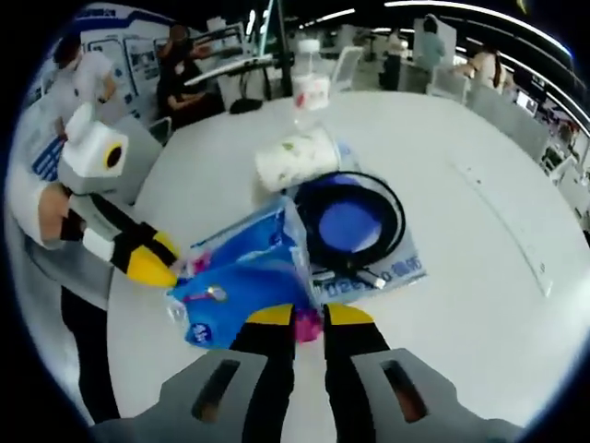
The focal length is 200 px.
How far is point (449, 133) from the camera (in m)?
0.35
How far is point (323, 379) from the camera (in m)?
0.11
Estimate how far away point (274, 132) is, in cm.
36.2
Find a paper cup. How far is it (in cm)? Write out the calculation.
Position in the image: (308, 154)
Edge pixels: (257, 173), (336, 144)
Apparent size = √((336 − 257)² + (173 − 144)²) = 84 px
Actual size ≈ 8.5 cm
Distance from the camera = focal length × actual size / apparent size = 200 × 8.5 / 84 = 20.2 cm
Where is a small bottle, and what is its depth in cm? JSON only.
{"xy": [310, 76], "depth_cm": 22.9}
